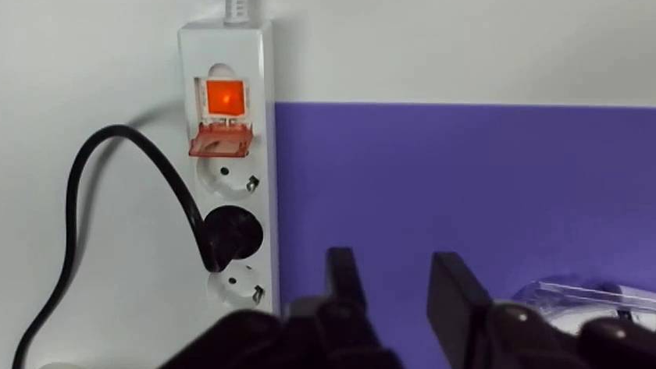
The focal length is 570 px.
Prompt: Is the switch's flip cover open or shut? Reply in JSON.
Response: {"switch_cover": "open"}

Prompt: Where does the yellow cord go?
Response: The cord is black, not yellow, and it goes to the plug in the power strip.

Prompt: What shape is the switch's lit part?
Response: The lit part of the switch is roughly square.

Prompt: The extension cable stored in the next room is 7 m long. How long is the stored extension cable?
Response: 7 m long

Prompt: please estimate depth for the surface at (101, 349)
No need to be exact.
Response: From where the picture was taken, the surface at (101, 349) is about 45cm away.

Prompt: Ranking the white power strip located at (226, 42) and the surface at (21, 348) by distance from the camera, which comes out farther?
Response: Between the white power strip located at (226, 42) and the surface at (21, 348), the more distant from the lens is the surface at (21, 348).

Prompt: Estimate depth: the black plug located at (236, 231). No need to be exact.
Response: Along the camera's viewing axis, the black plug located at (236, 231) is 35cm out.

